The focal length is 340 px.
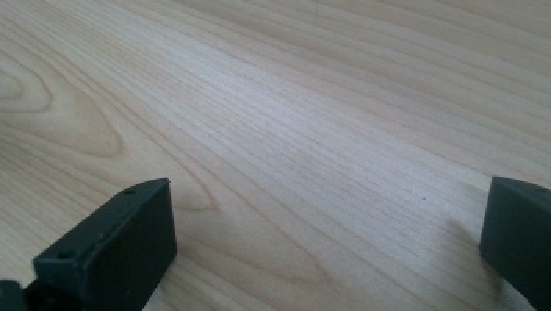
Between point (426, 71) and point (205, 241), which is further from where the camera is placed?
point (426, 71)

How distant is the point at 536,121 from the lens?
101 millimetres

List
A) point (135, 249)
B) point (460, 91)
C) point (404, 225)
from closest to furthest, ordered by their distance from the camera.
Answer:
point (135, 249), point (404, 225), point (460, 91)

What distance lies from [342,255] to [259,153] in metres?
0.04

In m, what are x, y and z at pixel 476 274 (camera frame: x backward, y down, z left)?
(-0.079, 0.029, -0.049)

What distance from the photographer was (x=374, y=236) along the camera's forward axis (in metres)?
0.09

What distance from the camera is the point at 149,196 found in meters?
0.07

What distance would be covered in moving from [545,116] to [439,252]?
60mm

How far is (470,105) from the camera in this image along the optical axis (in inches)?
4.14

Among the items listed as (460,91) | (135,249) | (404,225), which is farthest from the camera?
(460,91)

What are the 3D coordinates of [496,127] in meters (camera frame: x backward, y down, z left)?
(-0.100, -0.009, -0.068)

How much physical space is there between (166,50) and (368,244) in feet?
0.30

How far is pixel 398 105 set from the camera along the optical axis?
0.11 m

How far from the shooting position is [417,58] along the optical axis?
116mm

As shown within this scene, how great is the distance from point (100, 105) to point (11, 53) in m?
0.04

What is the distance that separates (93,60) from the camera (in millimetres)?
121

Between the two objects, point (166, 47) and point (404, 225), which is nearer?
point (404, 225)

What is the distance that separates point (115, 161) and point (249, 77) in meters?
0.05

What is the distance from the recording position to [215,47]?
12.2cm

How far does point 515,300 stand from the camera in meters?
0.08

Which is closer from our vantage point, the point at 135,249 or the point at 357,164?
the point at 135,249

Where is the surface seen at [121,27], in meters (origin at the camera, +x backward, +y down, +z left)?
(-0.129, -0.047, 0.056)
